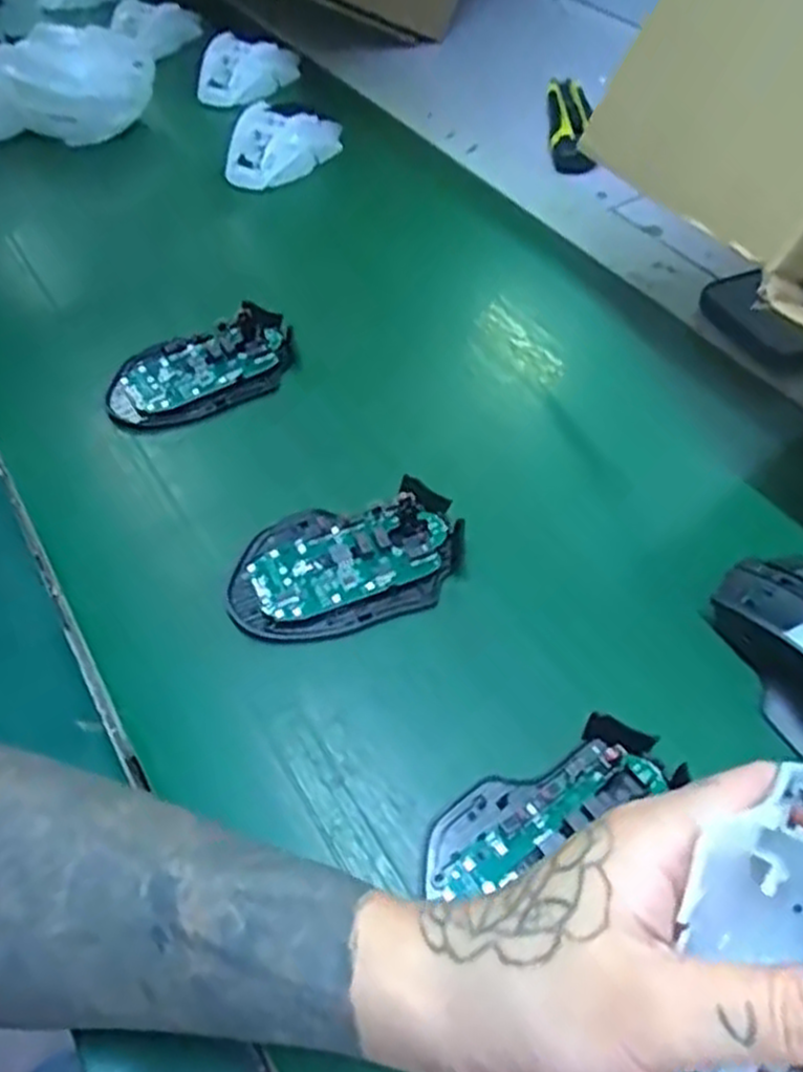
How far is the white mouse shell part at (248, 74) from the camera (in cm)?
72.9
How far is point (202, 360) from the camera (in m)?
0.478
